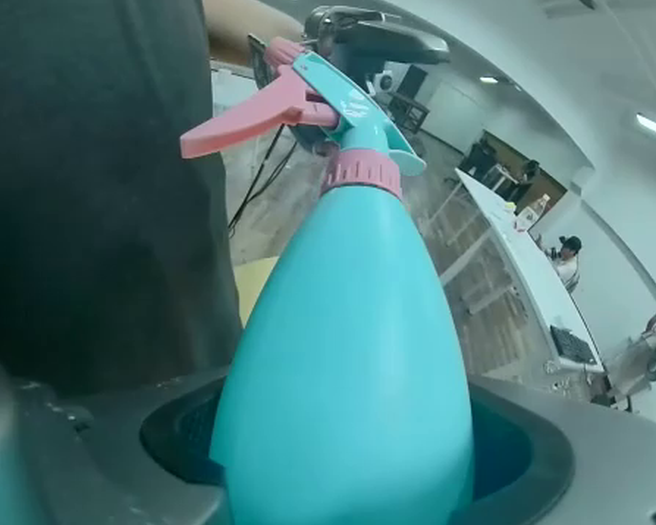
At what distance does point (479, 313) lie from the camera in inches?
73.49

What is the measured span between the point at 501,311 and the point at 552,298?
4.650 feet

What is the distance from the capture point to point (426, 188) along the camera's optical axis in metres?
3.484

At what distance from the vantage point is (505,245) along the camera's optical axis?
1017 mm

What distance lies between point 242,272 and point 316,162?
260.8cm

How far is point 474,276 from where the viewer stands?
2248 millimetres

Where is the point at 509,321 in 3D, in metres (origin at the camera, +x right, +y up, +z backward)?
(1.977, -0.671, -1.946)

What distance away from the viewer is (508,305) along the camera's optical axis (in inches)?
83.14

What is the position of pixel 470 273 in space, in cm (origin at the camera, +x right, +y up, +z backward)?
(162.7, -13.4, -225.4)

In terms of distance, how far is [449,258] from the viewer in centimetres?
229.7

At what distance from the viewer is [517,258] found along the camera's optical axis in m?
0.949

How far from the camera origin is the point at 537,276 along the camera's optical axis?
3.034ft

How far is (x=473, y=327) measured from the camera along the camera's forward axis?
171.8cm

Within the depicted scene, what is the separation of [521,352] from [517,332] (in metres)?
0.254

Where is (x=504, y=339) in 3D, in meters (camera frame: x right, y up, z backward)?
(1.707, -0.774, -1.739)
